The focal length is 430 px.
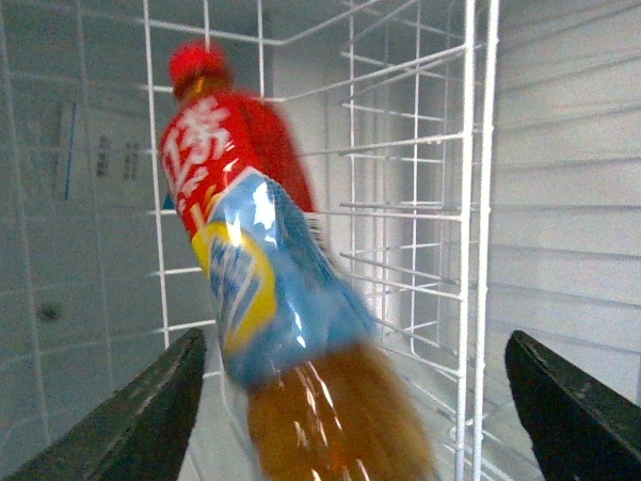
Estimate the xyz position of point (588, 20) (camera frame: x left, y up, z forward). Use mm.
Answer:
(-221, 181, 353)

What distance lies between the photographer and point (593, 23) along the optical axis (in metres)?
0.35

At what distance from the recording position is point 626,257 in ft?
1.11

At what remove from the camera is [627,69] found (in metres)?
0.34

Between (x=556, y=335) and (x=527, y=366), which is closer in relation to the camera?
(x=527, y=366)

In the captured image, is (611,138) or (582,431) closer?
(582,431)

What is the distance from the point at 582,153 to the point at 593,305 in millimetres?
131

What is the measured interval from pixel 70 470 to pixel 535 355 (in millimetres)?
87

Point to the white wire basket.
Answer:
(445, 203)

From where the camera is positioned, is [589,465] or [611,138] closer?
[589,465]

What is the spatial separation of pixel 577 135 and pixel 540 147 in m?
0.03

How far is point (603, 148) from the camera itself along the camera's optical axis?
0.35m

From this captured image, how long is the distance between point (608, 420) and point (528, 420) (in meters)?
0.02

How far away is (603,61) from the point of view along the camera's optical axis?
0.35 meters

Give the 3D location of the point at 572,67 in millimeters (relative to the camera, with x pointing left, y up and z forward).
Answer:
(-216, 149, 367)

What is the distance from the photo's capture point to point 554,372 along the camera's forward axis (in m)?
0.08

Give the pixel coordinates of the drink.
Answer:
[265, 289]

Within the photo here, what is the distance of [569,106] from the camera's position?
37.2cm

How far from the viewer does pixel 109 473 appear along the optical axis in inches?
2.51
